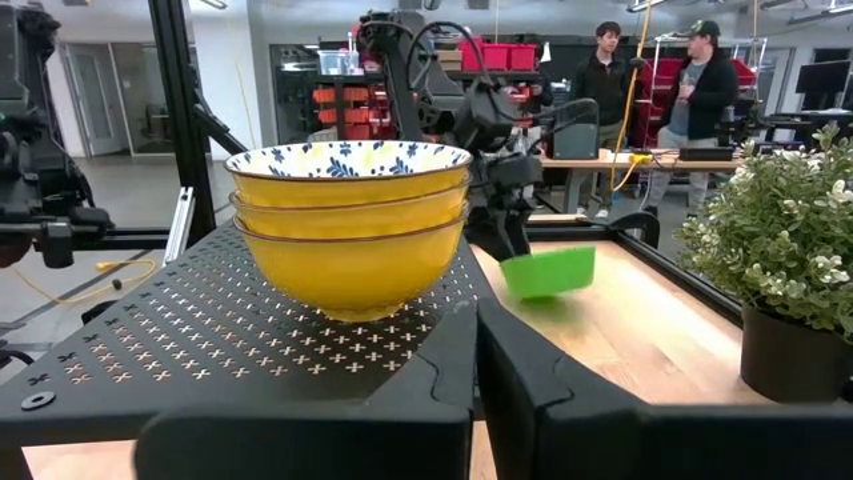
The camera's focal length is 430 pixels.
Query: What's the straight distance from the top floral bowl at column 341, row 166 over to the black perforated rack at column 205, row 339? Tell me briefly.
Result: Approximately 0.129 meters.
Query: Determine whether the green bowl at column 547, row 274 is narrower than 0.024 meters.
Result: no
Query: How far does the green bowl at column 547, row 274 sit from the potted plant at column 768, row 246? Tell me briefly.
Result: I get 0.223 meters.
